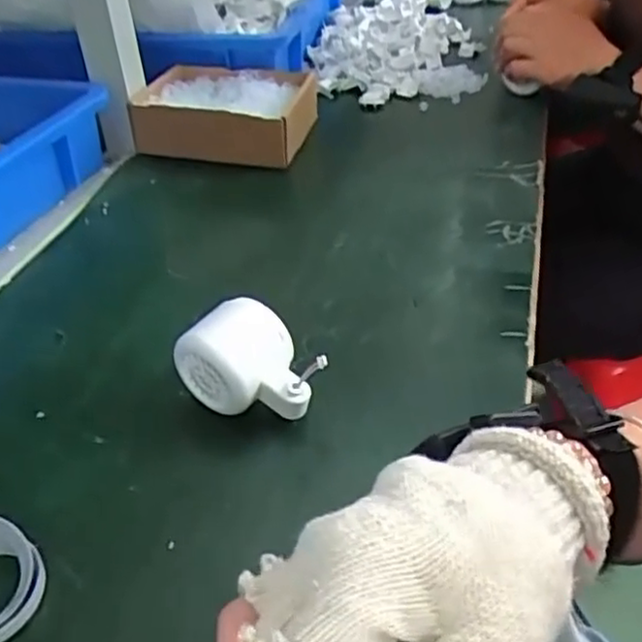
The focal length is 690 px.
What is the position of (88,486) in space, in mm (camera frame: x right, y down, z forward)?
(-134, 95, 396)

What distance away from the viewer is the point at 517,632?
20.3 centimetres

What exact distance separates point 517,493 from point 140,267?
0.416 meters

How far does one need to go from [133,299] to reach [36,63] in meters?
0.508

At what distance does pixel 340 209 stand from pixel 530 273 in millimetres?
177

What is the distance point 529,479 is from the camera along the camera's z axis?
0.237m

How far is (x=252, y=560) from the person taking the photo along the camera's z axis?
0.356 m

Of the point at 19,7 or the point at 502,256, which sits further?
the point at 19,7

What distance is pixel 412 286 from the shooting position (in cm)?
51.9

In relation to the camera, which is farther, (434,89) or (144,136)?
(434,89)

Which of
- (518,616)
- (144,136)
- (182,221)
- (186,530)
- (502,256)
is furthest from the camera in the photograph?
(144,136)

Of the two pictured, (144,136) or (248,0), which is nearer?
(144,136)

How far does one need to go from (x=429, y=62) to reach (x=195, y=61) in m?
0.314

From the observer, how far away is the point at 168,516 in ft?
1.236

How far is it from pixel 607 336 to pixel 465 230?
35.8 centimetres

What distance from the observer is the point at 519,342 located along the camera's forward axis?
0.462 m

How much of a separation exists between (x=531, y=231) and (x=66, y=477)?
39.8 centimetres

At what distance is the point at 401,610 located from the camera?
205 mm

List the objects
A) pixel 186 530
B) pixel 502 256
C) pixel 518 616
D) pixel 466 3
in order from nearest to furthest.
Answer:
pixel 518 616 < pixel 186 530 < pixel 502 256 < pixel 466 3

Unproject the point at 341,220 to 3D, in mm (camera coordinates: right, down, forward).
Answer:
(18, -87, 593)

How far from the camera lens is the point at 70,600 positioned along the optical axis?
0.340 meters

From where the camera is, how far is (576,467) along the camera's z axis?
23.9cm

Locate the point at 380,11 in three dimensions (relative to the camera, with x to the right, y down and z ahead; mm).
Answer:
(89, -463, 1027)
